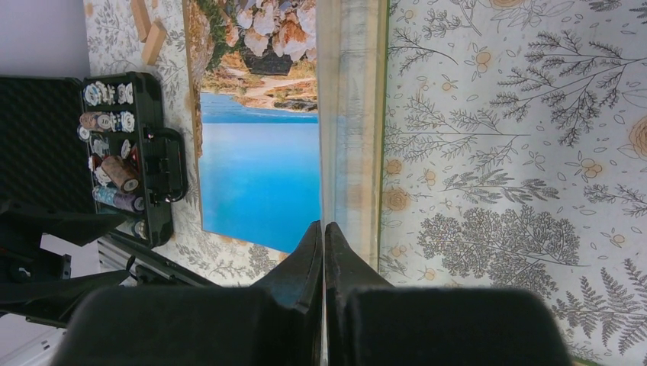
Q: Q: distance between pixel (x=416, y=76) and pixel (x=494, y=16) (millimeters)?
A: Straight line: 90 millimetres.
Q: How far off is pixel (x=389, y=21) from whoever took this picture (millimeters)?
A: It's 367 millimetres away.
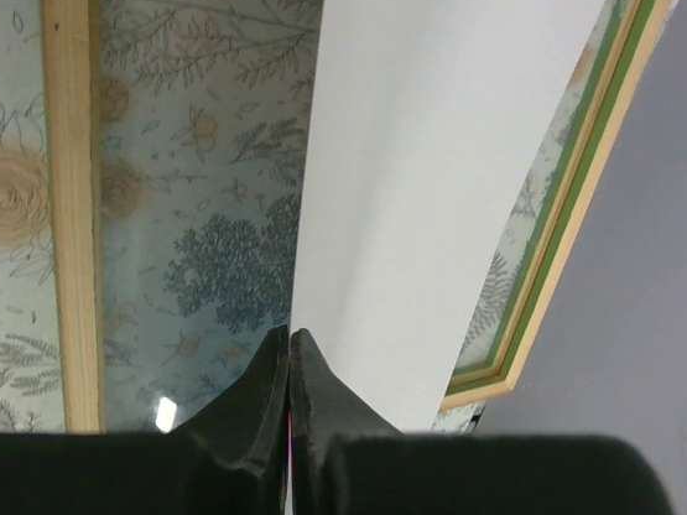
Q: Q: distance between pixel (x=677, y=431) and pixel (x=654, y=265) (millimeters)?
A: Straight line: 126 millimetres.
Q: How far off is pixel (x=654, y=265) from whoever took this picture (millimeters)?
A: It's 436 millimetres away.
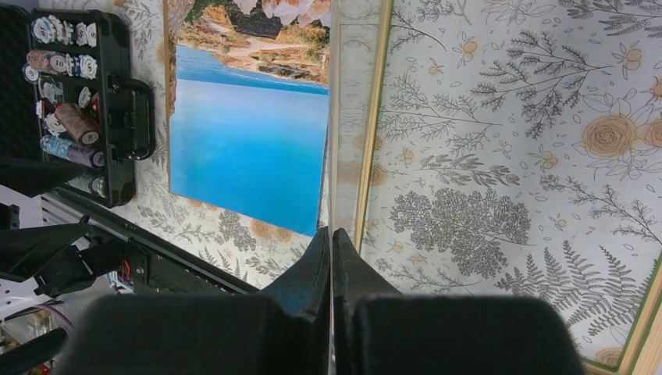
Q: Q: distance between pixel (x=46, y=156) and pixel (x=508, y=127) (millimeters)?
A: Straight line: 833 millimetres.
Q: How far off is pixel (x=278, y=108) from whoever took this picture (millimeters)?
A: It's 466 millimetres away.
